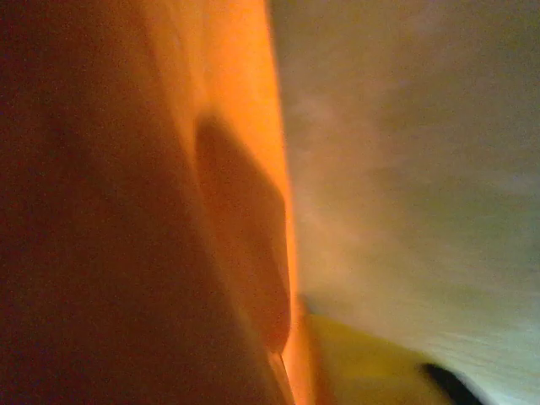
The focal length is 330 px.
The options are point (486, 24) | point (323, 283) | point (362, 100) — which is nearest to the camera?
point (486, 24)

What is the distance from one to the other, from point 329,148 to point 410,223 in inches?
1.11

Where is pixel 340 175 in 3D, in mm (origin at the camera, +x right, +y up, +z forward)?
(19, 8, 91)

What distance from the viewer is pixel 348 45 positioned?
0.066 metres

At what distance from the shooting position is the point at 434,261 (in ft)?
0.276

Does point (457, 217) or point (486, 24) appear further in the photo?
point (457, 217)

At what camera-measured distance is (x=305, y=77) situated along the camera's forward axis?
0.079 metres

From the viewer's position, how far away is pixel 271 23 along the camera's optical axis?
2.96 inches

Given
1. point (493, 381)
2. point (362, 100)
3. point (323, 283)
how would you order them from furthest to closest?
1. point (323, 283)
2. point (493, 381)
3. point (362, 100)

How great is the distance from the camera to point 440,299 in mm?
92

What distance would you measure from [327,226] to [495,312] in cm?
5.1

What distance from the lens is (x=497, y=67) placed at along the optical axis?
0.051 m

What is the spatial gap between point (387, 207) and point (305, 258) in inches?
2.23

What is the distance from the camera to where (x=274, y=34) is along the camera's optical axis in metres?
0.076

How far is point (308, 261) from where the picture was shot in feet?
0.442

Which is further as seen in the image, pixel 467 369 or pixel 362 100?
pixel 467 369

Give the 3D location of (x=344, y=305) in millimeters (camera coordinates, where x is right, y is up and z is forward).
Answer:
(30, -42, 135)

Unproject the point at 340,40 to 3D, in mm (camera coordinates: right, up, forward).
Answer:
(14, 33, 67)

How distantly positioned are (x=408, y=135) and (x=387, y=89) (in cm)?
1.0

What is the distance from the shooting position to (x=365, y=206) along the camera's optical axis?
0.299ft

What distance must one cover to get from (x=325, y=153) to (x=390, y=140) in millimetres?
21

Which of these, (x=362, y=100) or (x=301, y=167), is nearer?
(x=362, y=100)

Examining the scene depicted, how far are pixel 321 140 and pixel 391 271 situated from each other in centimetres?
4.6
